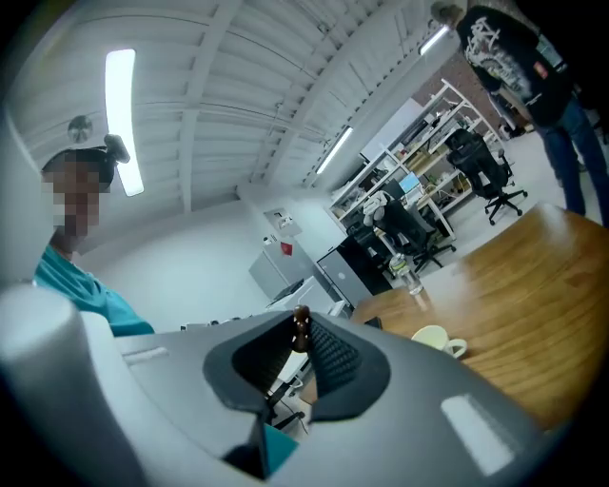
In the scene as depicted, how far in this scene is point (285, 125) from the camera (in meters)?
2.01

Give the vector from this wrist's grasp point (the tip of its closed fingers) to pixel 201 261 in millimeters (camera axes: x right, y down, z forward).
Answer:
(-1562, 239, 1753)

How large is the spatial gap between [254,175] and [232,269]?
1.94 m

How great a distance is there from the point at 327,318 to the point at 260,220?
269.4 centimetres

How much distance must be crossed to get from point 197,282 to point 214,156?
192.5 centimetres

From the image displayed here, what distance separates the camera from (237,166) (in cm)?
229.1

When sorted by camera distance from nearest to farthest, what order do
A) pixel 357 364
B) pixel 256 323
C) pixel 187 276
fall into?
pixel 357 364 < pixel 256 323 < pixel 187 276

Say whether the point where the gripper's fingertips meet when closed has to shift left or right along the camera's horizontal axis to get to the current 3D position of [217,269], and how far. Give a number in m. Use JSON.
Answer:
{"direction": "left", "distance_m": 1.328}

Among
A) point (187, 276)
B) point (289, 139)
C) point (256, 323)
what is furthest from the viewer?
point (289, 139)

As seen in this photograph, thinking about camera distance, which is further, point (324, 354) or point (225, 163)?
point (225, 163)

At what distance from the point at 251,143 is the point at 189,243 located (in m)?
1.94

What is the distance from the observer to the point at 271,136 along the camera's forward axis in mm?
2216

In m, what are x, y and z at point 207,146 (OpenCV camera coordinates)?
(-1.427, -1.392, 1.615)

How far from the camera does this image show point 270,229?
2.60m

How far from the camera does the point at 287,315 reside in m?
0.10

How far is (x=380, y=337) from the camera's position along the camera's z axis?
0.06 meters

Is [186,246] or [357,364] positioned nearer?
[357,364]

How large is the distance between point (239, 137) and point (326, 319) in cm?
266.3

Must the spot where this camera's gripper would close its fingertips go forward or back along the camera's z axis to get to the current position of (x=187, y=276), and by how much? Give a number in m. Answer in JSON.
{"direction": "forward", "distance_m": 1.557}

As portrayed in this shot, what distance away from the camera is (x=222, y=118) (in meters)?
1.42

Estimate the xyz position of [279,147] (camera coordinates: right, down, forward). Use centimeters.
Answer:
(-52.6, -184.0, 249.8)

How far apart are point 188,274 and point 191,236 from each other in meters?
0.62

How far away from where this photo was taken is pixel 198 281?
172.0 cm

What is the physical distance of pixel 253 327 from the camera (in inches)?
2.84

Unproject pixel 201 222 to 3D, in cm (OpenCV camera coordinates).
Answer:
(-177.6, -33.1, 210.5)

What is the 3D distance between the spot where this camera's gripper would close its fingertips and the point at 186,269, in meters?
2.35

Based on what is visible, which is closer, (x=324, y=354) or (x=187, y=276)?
(x=324, y=354)
